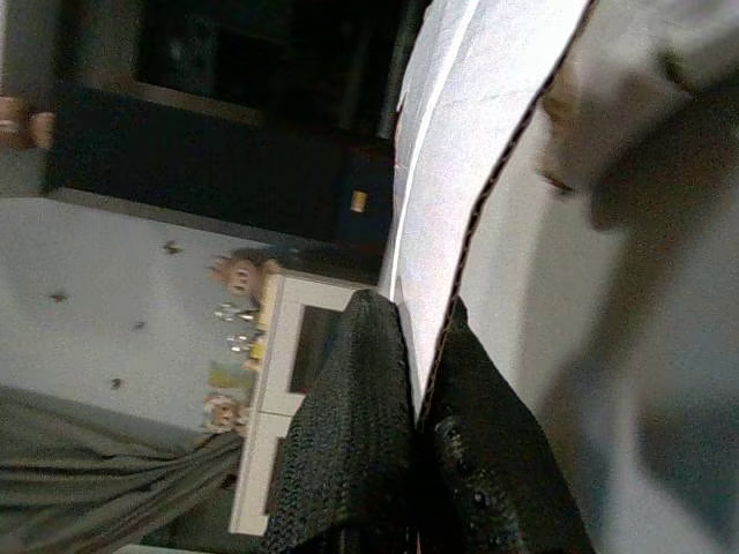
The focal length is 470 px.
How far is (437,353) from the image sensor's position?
0.209 ft

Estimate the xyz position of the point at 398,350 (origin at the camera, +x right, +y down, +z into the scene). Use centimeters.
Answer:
(0.5, 1.2, 7.1)

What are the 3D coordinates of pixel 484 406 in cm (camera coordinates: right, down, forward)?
(1.6, 1.8, 6.4)

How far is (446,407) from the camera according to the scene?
0.063 m

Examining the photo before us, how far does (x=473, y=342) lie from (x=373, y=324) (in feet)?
0.053

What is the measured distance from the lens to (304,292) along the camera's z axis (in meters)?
1.025

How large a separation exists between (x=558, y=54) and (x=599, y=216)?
0.455ft

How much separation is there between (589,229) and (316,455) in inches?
6.30

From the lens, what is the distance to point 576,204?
0.196 metres

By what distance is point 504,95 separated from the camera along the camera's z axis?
6.3cm

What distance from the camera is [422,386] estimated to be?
65 millimetres

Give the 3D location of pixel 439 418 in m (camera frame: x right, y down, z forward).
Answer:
(0.010, 0.020, 0.063)

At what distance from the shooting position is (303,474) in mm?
58

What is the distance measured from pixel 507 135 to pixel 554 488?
0.146 ft

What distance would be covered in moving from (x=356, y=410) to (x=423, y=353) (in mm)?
13

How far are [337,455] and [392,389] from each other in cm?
1.2

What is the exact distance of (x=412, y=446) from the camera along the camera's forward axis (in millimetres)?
61

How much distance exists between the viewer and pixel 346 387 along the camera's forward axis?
0.209ft
